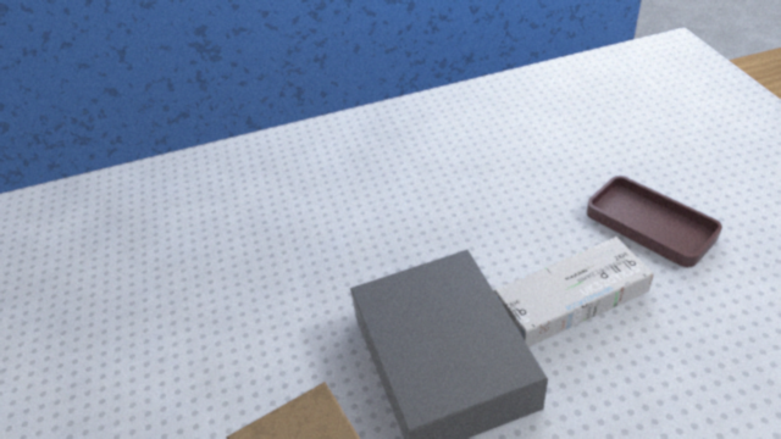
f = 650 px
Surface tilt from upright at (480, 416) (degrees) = 0
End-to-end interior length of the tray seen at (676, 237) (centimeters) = 7.3
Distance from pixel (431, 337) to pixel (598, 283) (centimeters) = 10.7
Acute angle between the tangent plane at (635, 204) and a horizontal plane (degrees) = 0
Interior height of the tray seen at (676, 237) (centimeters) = 0.8
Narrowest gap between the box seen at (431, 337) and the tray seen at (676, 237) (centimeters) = 9.9
